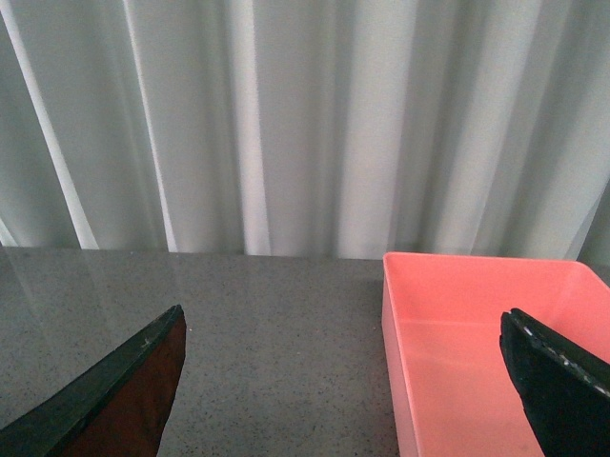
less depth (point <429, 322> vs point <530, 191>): Point <429, 322>
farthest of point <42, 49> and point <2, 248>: Point <2, 248>
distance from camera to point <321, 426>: 39cm
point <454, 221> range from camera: 62cm
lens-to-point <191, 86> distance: 55cm
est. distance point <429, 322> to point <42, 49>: 65cm
